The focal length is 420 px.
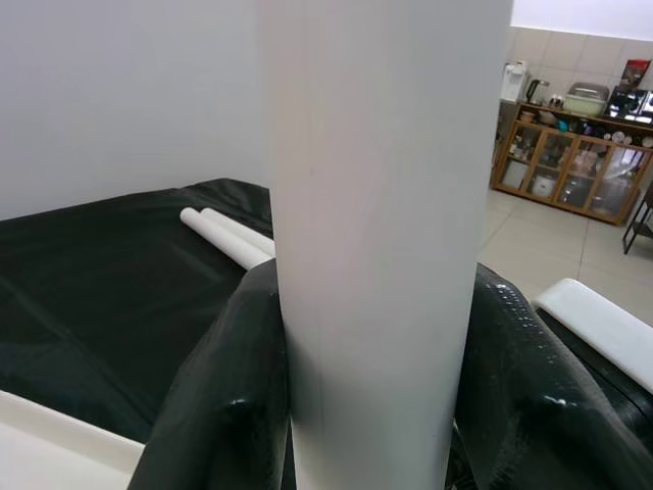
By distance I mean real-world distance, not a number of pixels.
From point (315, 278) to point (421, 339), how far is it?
19mm

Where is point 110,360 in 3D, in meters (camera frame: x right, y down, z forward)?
(-0.201, 0.107, 0.383)

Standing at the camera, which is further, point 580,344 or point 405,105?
point 580,344

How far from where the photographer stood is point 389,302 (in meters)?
0.060

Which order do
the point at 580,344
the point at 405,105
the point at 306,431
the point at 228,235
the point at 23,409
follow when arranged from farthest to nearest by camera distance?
the point at 228,235 > the point at 23,409 > the point at 580,344 > the point at 306,431 > the point at 405,105

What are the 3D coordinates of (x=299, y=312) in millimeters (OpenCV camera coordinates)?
(-5, 11, 66)

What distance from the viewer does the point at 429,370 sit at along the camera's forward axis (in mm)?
66

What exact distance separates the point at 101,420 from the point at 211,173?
592mm

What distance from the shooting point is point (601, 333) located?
101 millimetres

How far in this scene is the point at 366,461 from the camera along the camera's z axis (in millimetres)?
73

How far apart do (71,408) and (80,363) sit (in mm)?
56

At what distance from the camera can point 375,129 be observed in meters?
0.055

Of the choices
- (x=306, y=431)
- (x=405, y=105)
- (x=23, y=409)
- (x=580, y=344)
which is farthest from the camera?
(x=23, y=409)

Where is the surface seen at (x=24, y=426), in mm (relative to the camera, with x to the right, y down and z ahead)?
(-210, 126, 288)

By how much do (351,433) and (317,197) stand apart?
41 millimetres

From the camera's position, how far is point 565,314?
0.107 m

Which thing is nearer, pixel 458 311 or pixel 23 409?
pixel 458 311

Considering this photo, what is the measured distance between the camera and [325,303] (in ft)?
0.205

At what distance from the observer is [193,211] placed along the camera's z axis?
2.207ft

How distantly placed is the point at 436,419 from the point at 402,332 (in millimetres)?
21

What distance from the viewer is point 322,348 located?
6.5 cm

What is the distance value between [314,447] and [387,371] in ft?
0.080

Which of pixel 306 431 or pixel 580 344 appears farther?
pixel 580 344
